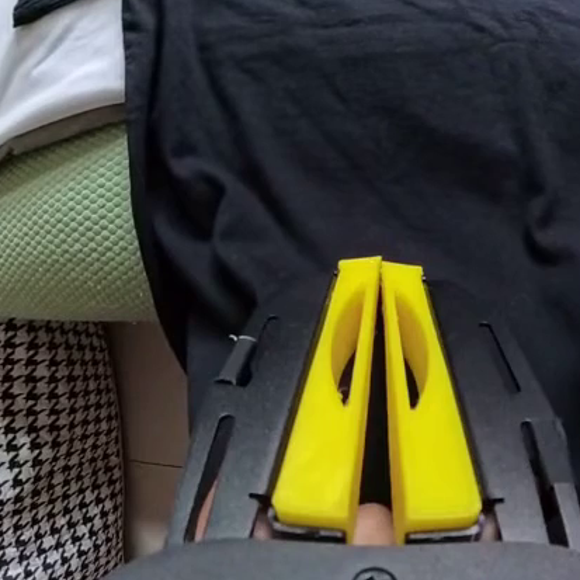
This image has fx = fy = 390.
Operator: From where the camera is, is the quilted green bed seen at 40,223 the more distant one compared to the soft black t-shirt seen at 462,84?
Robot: yes
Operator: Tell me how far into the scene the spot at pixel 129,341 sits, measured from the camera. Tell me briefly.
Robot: I'd estimate 71cm.
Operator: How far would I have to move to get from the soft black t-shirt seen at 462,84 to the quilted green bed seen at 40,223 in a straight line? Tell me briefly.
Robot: The distance is about 31cm.
